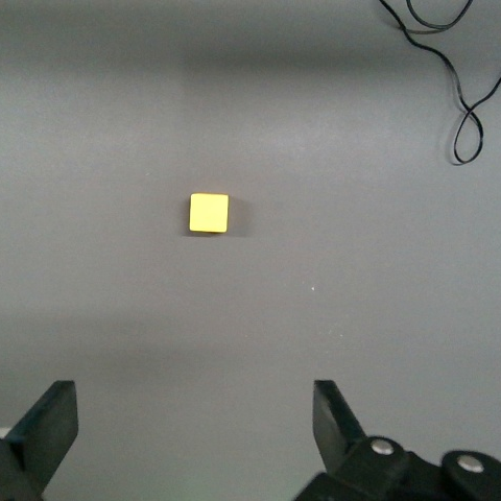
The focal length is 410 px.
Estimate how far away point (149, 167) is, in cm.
59.3
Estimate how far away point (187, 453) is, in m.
0.66
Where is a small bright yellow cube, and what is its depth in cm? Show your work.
Position in the image: (209, 208)
Endpoints: (190, 212), (228, 212)
Span in pixels = 228 - 190 = 38 px
True span ≈ 5.1 cm
Distance from the camera = focal length · true span / span in pixels = 410 · 5.1 / 38 = 55.0 cm
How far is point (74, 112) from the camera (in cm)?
58.6
